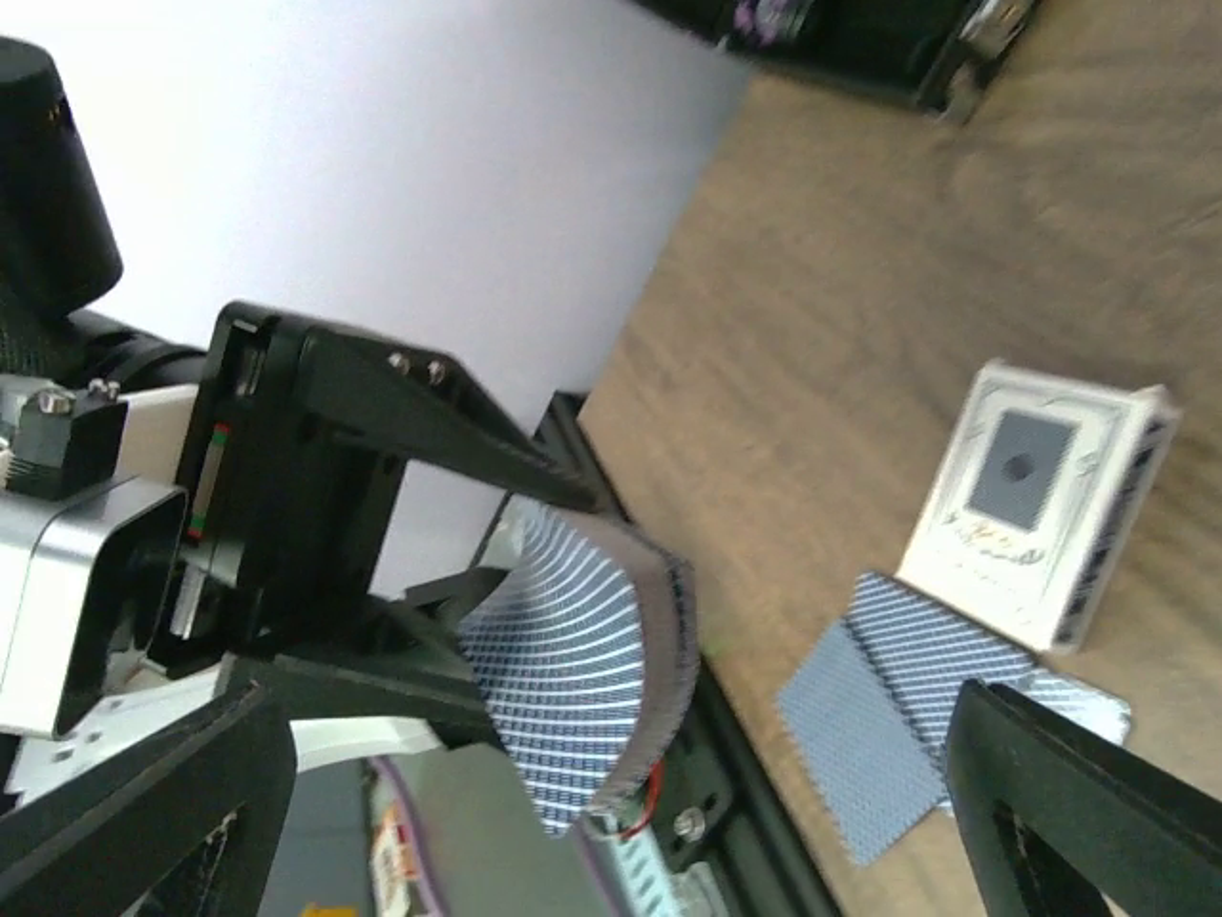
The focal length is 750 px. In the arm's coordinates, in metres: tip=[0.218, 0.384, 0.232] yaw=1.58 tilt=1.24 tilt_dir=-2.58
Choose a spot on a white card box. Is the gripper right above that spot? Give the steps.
White card box: pixel (1051, 463)
Spot straight below the gripper: right of the image
Offset right in the image ≈ -0.023 m
Offset up in the image ≈ 0.107 m
Image right, in the arm's axes = (cos(yaw), sin(yaw)) = (cos(1.58), sin(1.58)) = (-0.009, 1.000)
Image up, in the arm's axes = (-sin(yaw), cos(yaw)) = (-1.000, -0.009)
Move = offset right × image right + offset up × image up = -0.023 × (-0.009, 1.000) + 0.107 × (-1.000, -0.009) = (-0.107, -0.024) m
New position = tip + move = (0.218, 0.384) + (-0.107, -0.024) = (0.111, 0.360) m
Distance to move = √((-0.107)² + (-0.024)²) = 0.110 m
Lined up (within 0.02 m)? 0.110 ≥ 0.02, so no
